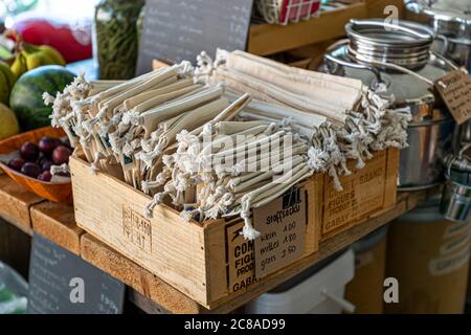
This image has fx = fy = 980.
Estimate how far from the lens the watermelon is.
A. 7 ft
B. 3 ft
A
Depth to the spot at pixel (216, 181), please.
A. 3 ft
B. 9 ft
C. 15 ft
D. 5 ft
D
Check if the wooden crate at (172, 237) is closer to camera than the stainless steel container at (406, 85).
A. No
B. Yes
B
